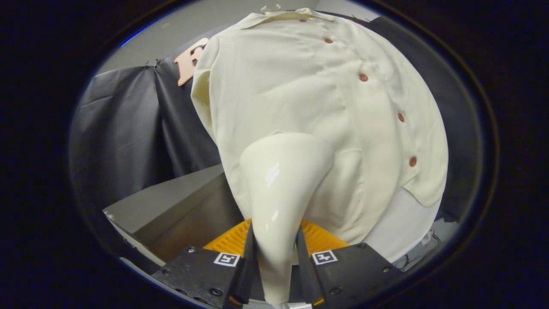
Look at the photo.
the surface at <299, 97> depth from viewpoint: 147 millimeters
the surface at <370, 125> distance from viewpoint: 135 millimeters
est. distance the glossy white garment steamer seen at <281, 180> to the cream button-front shirt seen at <309, 98>: 111 millimeters
the glossy white garment steamer seen at <281, 180> depth from viewpoint: 118 millimeters
the cream button-front shirt seen at <309, 98> z-depth: 146 millimeters
